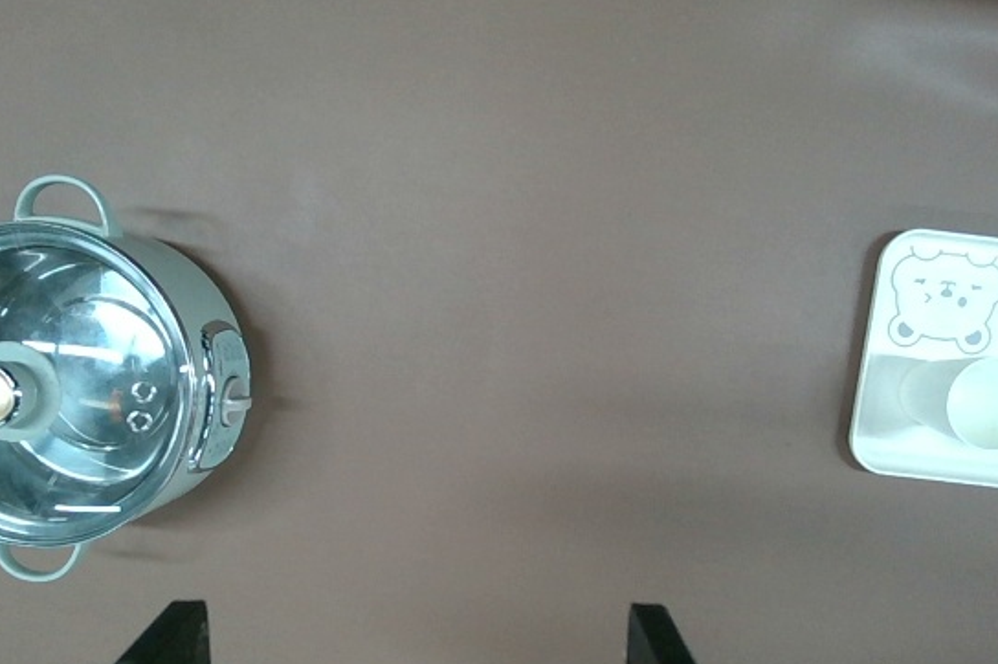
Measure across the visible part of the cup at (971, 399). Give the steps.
Actual span ≈ 7.2 cm
Opposite edges: (971, 358), (971, 444)
Span in the image = 444 - 358 = 86 px
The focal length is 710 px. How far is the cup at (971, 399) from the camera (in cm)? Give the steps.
Depth = focal length × actual span / span in the image = 710 × 7.2 / 86 = 59.4 cm
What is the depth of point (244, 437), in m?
0.66
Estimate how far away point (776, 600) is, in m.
0.66
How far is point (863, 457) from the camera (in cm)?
63.8
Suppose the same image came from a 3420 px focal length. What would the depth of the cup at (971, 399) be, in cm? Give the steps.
Depth = focal length × actual span / span in the image = 3420 × 7.2 / 86 = 286.3 cm
